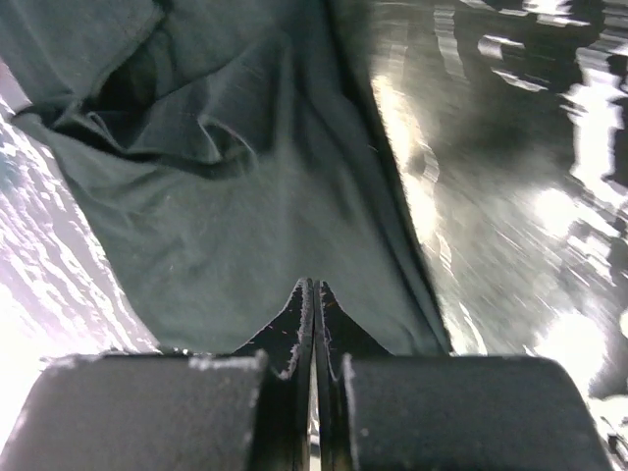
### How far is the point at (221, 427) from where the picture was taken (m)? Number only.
0.031

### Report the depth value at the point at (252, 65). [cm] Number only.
17.6

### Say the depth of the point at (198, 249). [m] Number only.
0.273

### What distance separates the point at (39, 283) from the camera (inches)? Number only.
18.9

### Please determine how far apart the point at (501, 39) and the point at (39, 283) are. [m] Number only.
0.557

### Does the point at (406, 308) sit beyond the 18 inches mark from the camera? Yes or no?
No

